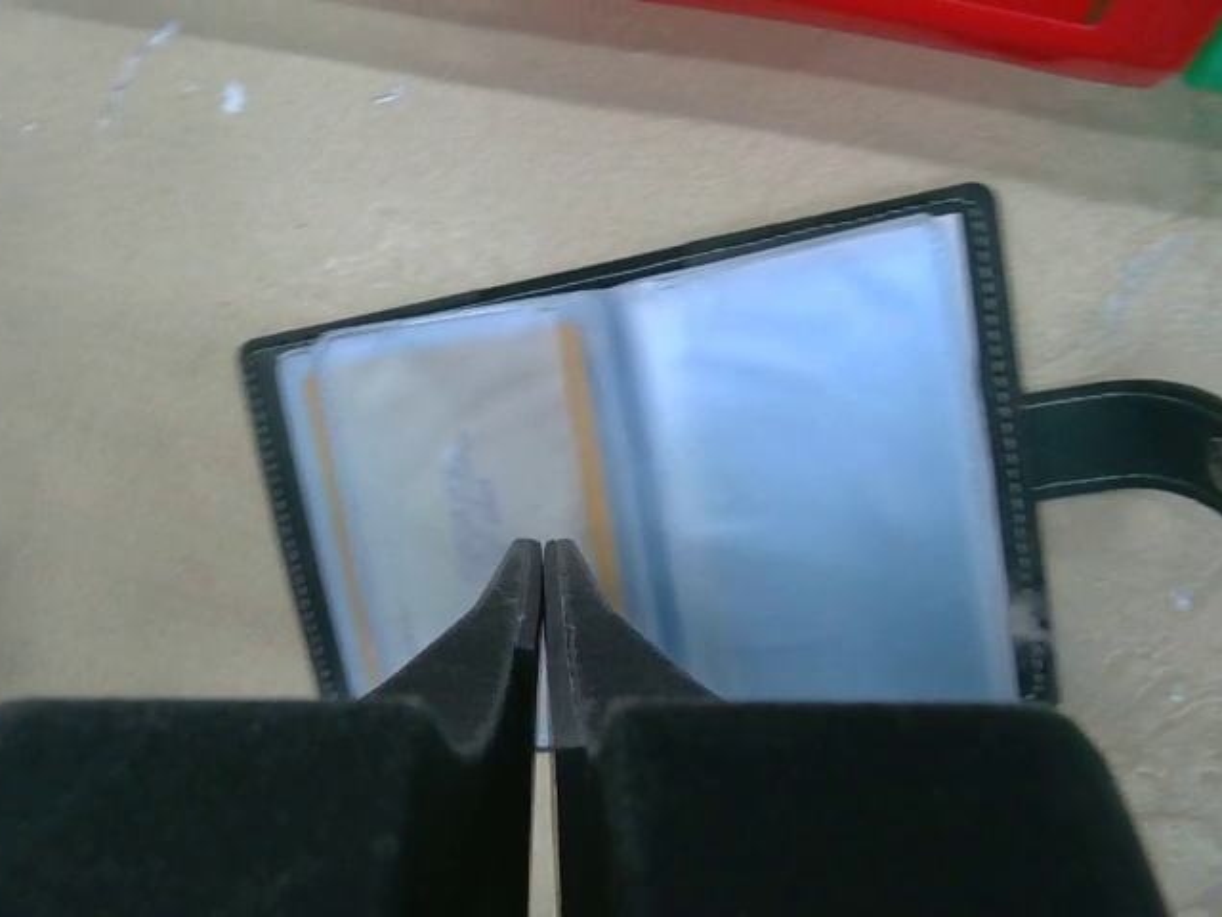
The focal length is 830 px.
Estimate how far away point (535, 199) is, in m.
0.173
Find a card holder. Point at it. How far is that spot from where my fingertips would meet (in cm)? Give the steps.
Where the fingertips would meet: pixel (543, 557), depth ≈ 15.0 cm
Card holder: pixel (753, 419), depth ≈ 16.8 cm
Ahead = object depth - fingertip depth = 16.8 - 15.0 = 1.8 cm
Right of the fingertips ≈ 4.2 cm
Down from the fingertips ≈ -2.6 cm
Total distance = sqrt(ahead^2 + right^2 + down^2) = sqrt(1.8^2 + 4.2^2 + (-2.6)^2) = 5.3 cm
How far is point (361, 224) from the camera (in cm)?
18.1
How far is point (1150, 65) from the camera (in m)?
0.122
